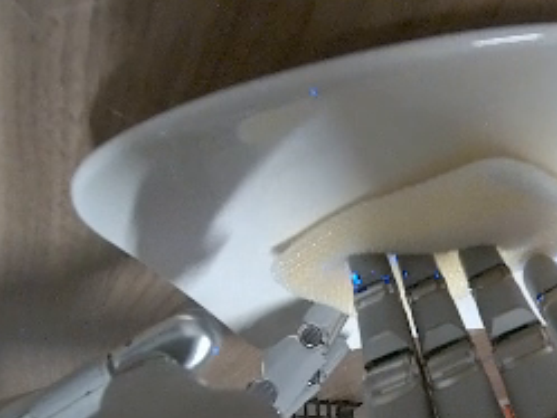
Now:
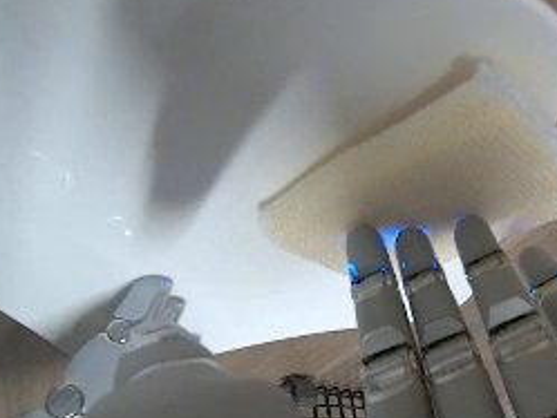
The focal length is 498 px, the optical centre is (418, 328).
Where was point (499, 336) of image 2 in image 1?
on the gripper
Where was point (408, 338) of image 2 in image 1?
on the gripper
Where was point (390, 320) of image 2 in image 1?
on the gripper
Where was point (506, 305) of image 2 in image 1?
on the gripper
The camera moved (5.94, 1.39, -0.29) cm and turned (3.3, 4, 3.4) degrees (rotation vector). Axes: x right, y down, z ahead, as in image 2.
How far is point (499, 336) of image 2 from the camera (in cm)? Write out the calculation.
Match in image 1: it moves with the camera, so can't triangulate
Depth by eye ≈ 11.6 cm
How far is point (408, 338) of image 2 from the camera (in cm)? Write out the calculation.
Match in image 1: it moves with the camera, so can't triangulate
Depth by eye ≈ 12.3 cm
